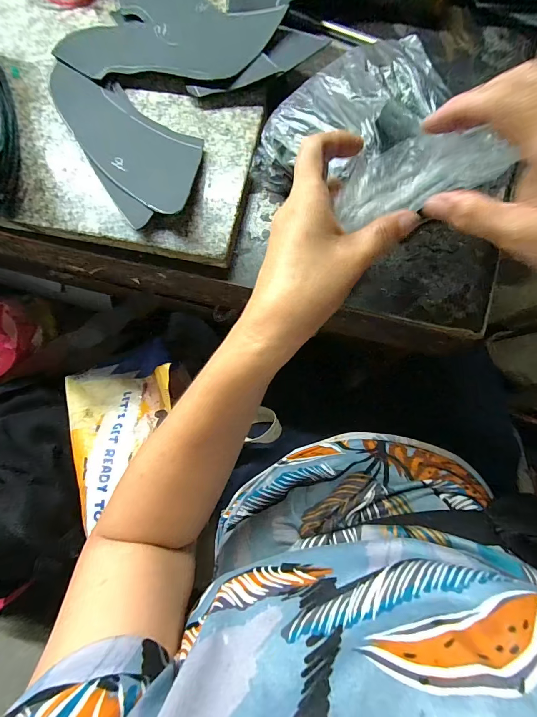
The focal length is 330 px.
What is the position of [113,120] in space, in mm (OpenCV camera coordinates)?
(-140, -215, 301)

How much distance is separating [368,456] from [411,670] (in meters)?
0.176

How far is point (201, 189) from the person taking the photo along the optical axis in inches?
11.33

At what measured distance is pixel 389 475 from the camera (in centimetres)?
31.0

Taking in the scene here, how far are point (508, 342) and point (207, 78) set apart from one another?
104.9 centimetres

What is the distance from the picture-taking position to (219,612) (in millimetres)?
205

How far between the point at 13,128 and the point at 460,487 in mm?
530

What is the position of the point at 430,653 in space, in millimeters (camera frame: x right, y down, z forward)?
(82, 149, 168)

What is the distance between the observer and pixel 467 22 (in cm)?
30.7

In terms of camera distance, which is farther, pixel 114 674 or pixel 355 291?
pixel 355 291

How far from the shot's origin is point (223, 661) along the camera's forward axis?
18.2cm

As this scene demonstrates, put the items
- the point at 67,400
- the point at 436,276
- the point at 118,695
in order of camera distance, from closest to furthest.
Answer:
the point at 118,695 → the point at 436,276 → the point at 67,400

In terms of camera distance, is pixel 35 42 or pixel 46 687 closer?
pixel 46 687

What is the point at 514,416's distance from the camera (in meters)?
0.799

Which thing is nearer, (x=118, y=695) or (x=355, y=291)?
(x=118, y=695)

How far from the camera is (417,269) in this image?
0.274m

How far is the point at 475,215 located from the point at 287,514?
10.82 inches

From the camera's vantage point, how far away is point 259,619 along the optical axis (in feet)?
0.665

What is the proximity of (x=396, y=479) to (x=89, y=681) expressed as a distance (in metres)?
0.256

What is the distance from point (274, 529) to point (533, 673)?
0.636ft

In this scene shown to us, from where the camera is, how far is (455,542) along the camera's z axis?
0.258m

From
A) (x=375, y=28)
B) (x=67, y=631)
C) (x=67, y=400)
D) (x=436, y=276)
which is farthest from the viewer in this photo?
(x=67, y=400)

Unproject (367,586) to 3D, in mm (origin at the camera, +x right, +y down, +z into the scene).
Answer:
(62, 144, 210)
